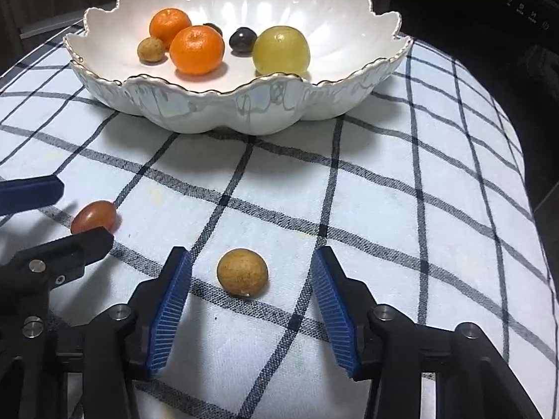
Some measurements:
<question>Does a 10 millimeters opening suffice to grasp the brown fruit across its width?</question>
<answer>No.</answer>
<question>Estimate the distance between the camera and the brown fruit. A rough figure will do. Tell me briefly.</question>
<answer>It's roughly 128 millimeters from the lens.</answer>
